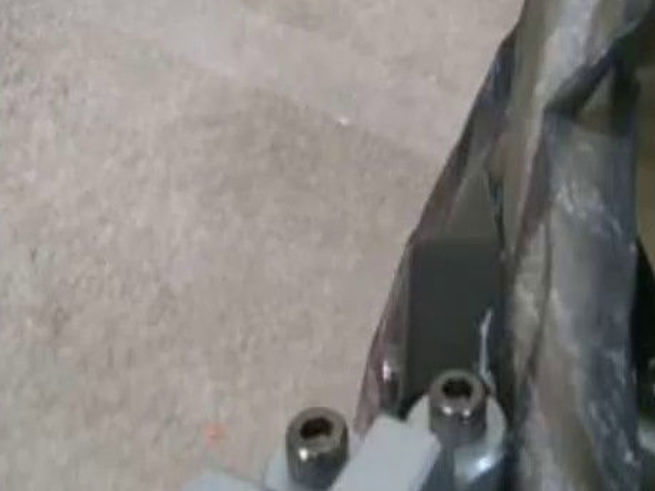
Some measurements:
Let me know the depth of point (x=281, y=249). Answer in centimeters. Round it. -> Looks like 41 centimeters.
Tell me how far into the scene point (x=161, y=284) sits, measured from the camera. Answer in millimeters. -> It's about 388 millimeters away.
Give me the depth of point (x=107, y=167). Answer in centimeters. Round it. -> Maybe 41 centimeters.
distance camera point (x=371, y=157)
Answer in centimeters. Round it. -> I'd say 44 centimeters.
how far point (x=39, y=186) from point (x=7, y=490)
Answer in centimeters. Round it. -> ~12 centimeters
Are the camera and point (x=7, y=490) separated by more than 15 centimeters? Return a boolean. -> true
